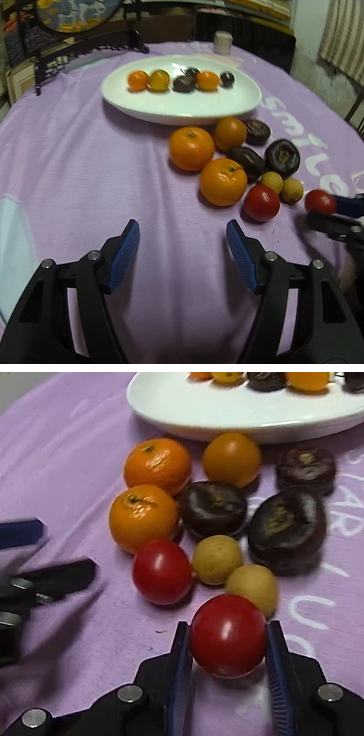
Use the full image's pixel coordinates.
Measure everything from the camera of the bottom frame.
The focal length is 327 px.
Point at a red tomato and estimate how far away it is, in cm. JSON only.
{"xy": [229, 636], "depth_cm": 10.5}
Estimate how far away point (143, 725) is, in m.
0.068
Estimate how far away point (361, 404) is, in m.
0.243
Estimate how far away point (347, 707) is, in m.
0.069
